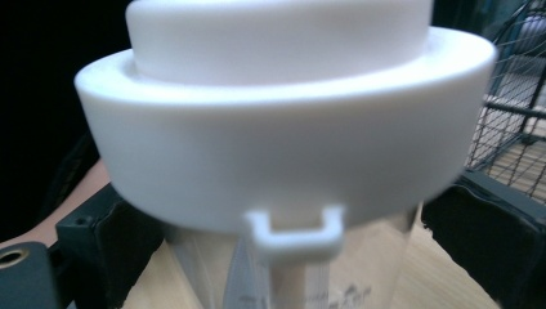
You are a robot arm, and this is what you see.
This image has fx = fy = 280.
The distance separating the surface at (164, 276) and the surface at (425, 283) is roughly 0.190 metres.
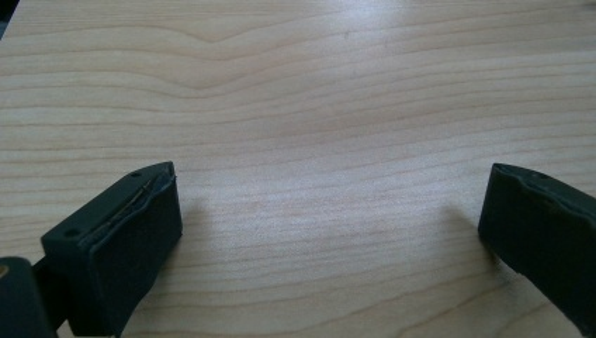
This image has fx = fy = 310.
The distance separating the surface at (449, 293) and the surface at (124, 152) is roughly 0.117 metres.
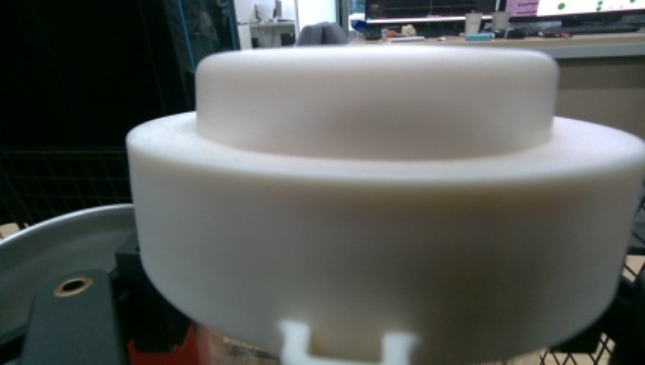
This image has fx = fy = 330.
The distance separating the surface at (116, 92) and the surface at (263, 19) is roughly 3.608 metres.
